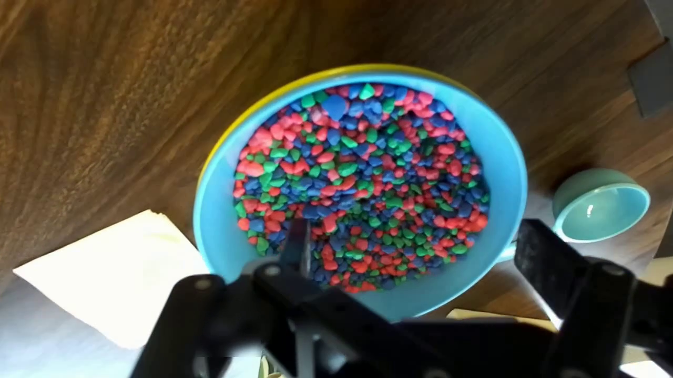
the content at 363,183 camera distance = 8.6 inches
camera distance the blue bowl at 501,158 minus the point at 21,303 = -4.3 inches
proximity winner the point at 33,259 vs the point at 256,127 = The point at 256,127
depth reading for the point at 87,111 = 8.8 inches
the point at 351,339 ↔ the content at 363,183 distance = 5.6 inches
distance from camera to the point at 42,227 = 10.5 inches
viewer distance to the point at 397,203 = 9.1 inches
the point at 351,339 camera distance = 3.2 inches
